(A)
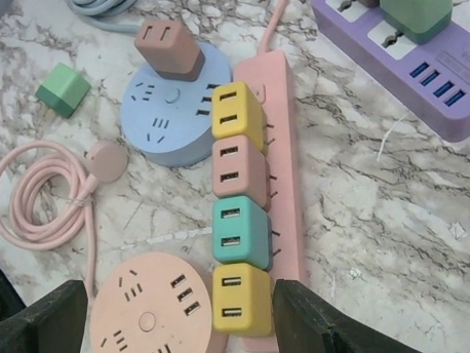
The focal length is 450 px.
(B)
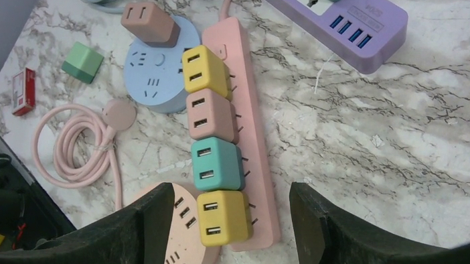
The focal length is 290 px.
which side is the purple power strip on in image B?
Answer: Right
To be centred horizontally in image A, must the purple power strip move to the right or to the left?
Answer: Left
